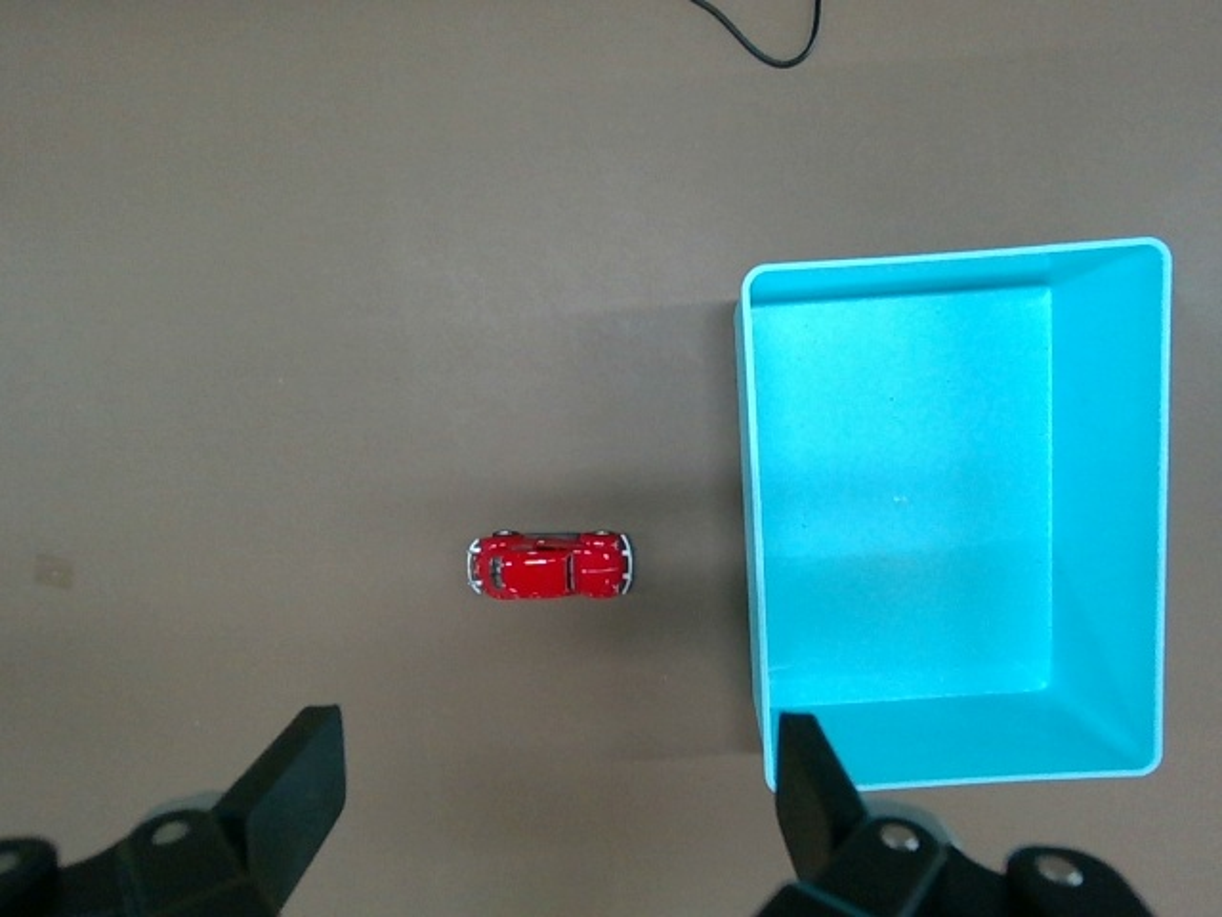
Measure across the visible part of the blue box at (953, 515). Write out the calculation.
True span ≈ 24.1 cm
Opposite edges: (748, 525), (1165, 506)
Apparent span = √((1165 − 748)² + (525 − 506)²) = 417 px
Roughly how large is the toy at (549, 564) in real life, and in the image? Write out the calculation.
True span ≈ 11.6 cm
Opposite edges: (468, 564), (632, 564)
Apparent span = 632 − 468 = 164 px
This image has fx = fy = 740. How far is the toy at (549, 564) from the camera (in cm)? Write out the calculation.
Depth = focal length × true span ÷ apparent span = 740 × 11.6 ÷ 164 = 52.3 cm
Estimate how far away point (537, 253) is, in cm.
51.2
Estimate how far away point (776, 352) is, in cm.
51.7
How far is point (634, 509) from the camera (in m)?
0.532
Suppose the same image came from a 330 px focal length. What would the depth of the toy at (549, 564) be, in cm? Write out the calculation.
Depth = focal length × true span ÷ apparent span = 330 × 11.6 ÷ 164 = 23.3 cm
